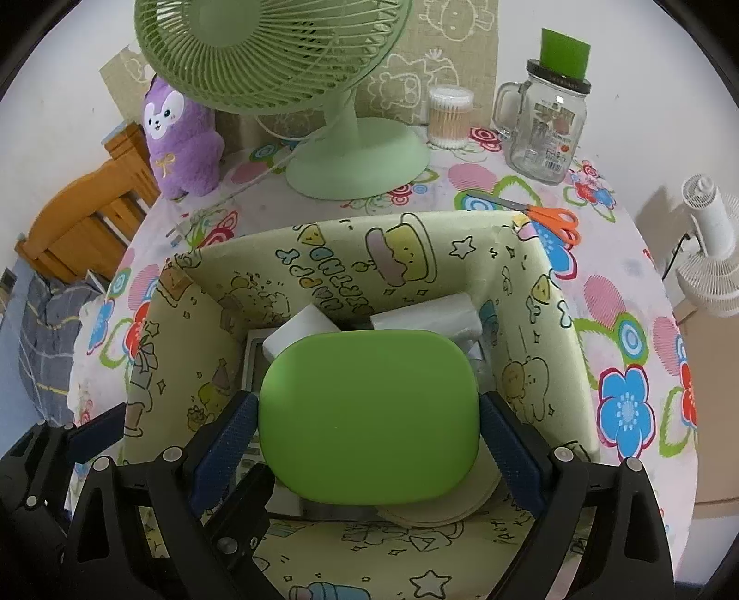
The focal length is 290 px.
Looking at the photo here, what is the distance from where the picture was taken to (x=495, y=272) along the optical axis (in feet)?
0.469

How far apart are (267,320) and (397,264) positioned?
97mm

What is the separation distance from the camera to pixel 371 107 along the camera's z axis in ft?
1.071

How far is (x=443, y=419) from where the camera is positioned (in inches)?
4.03

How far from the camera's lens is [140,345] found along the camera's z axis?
4.21 inches

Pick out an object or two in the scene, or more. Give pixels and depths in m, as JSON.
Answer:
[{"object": "cotton-swab jar", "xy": [449, 116], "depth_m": 0.263}, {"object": "green fan", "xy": [356, 157], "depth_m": 0.276}, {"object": "yellow cartoon-print storage box", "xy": [416, 252], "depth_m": 0.134}, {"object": "flat green case", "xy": [370, 416], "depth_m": 0.104}]

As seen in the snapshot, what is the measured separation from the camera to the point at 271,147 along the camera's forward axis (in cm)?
36.0

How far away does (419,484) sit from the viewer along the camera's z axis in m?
0.095

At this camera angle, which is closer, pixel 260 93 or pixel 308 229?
pixel 308 229

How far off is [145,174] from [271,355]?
0.481 metres

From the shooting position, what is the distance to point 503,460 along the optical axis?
82 millimetres

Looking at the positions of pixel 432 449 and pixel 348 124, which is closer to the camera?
pixel 432 449

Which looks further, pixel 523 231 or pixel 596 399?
pixel 596 399

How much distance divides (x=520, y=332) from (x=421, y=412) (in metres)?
0.062

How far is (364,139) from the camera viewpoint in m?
0.285

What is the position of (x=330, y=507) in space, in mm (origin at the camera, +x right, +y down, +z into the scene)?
(-23, 117, 145)

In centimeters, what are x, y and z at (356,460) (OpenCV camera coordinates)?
(-0.4, 5.5, 9.8)

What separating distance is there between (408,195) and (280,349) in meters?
0.205
